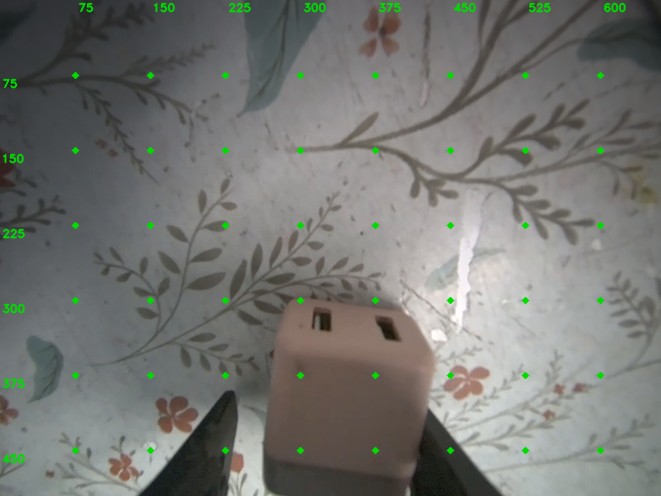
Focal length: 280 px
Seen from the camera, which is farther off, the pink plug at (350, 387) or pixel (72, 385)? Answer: Pixel (72, 385)
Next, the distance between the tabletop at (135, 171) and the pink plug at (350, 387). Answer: Around 0.081 m
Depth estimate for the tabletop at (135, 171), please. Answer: Around 0.079 m
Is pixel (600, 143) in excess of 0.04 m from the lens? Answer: Yes
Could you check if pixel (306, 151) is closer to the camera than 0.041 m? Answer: No
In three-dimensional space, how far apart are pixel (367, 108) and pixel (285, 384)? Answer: Around 0.069 m
